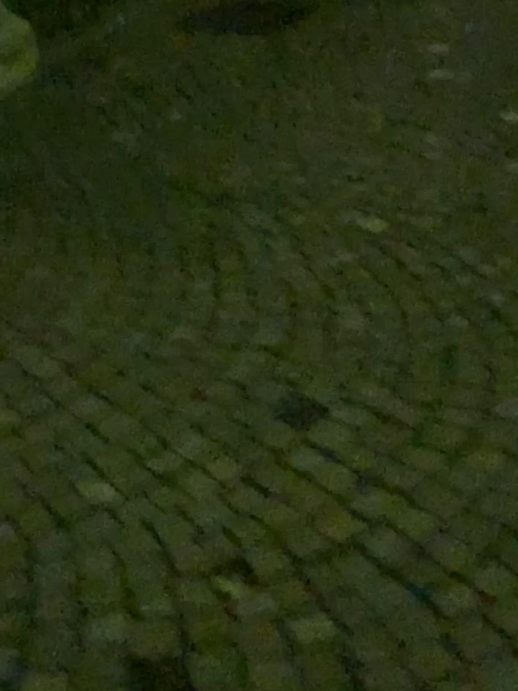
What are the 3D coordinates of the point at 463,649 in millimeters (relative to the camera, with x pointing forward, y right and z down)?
(2125, 356, 526)

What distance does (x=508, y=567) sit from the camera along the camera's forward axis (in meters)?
2.31

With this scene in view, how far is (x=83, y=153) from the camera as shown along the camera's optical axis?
4365 mm

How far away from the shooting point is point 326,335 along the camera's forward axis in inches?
124

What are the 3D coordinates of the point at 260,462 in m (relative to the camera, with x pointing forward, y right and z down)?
(2.62, 0.00, 0.25)

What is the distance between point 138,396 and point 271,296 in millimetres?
632

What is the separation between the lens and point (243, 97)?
4.56 meters

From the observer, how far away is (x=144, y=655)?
213 cm

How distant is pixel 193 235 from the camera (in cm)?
372

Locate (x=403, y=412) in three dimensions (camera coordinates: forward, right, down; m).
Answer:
(2.79, 0.34, 0.15)

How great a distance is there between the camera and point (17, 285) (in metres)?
3.47

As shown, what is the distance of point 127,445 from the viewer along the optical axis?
267 cm

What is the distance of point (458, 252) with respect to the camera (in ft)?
11.7
